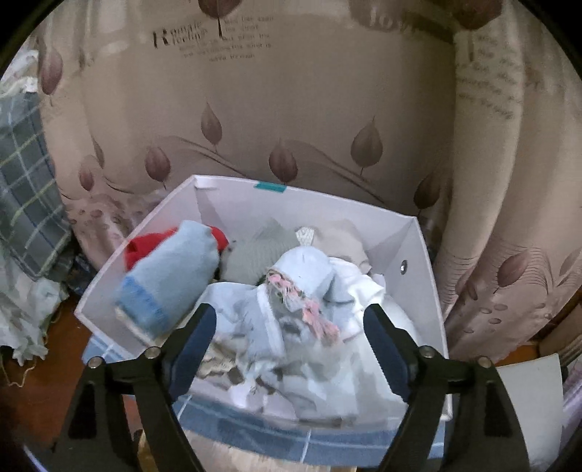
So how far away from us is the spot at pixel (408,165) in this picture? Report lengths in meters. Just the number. 0.316
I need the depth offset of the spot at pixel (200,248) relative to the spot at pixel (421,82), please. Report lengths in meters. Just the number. -0.042
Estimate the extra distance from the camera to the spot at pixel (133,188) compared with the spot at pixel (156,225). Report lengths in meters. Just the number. 0.200
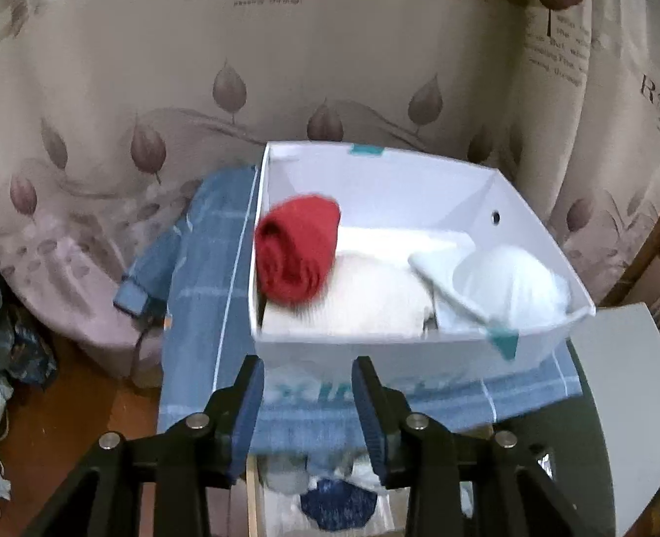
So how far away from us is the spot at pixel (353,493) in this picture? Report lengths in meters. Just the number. 0.331
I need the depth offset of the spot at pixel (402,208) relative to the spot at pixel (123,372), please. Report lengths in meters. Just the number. -0.159
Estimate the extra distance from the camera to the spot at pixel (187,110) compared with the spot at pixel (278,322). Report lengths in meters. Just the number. 0.188
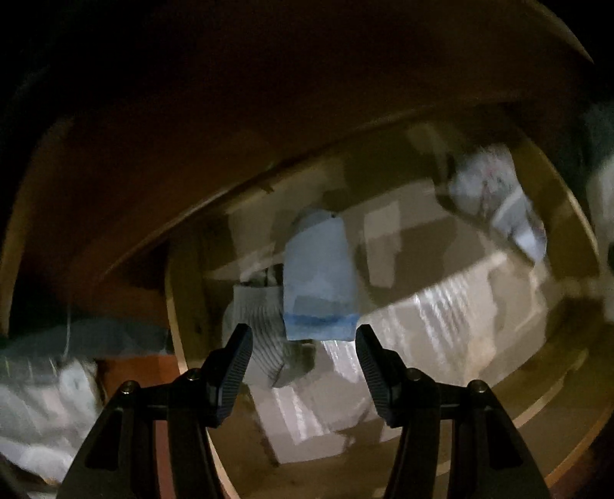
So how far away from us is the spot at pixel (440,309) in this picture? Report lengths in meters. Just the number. 0.163
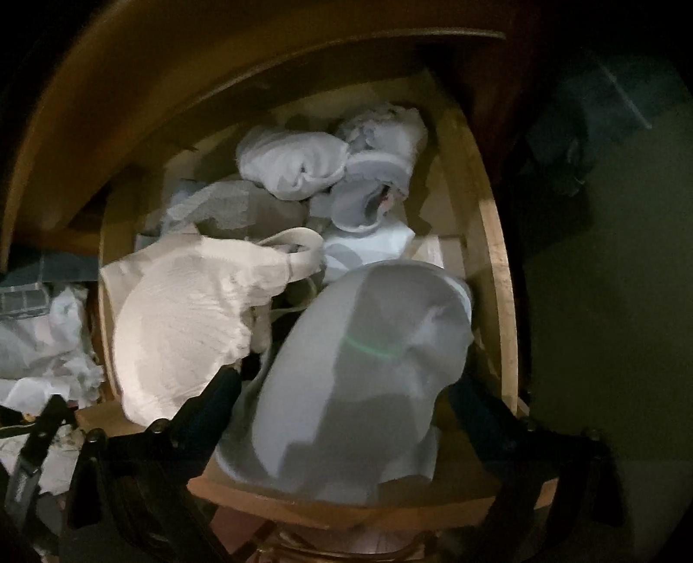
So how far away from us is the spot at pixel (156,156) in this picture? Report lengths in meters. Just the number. 0.239
